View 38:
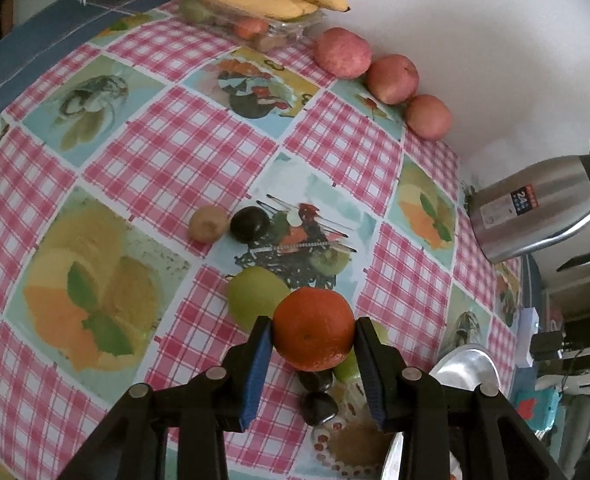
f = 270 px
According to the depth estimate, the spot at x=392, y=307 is 23.2 centimetres from the camera.
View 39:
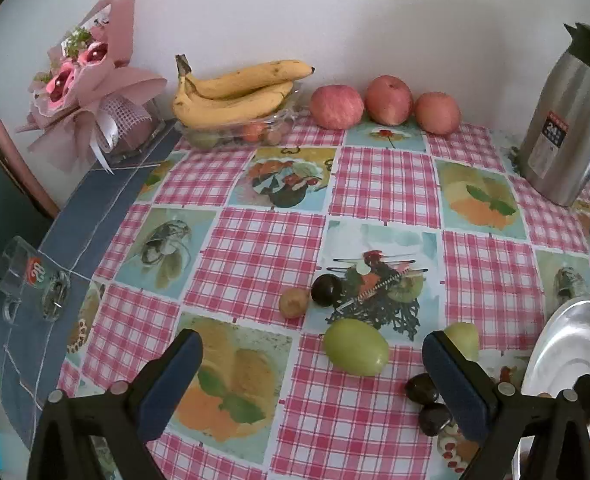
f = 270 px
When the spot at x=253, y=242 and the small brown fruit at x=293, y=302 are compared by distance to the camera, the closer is the small brown fruit at x=293, y=302.
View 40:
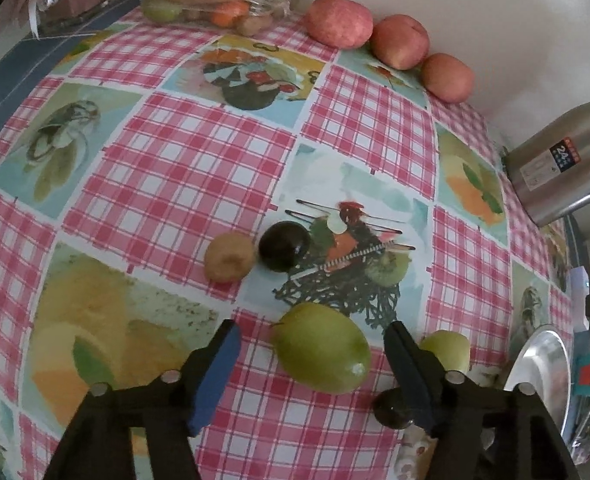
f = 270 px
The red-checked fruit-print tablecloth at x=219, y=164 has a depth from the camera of 16.1 centimetres.
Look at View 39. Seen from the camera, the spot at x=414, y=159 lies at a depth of 31.4 centimetres.
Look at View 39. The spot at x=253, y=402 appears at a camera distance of 18.6 centimetres.
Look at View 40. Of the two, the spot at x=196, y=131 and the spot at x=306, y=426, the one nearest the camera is the spot at x=306, y=426.
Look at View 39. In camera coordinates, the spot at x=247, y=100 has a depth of 33.4 centimetres.
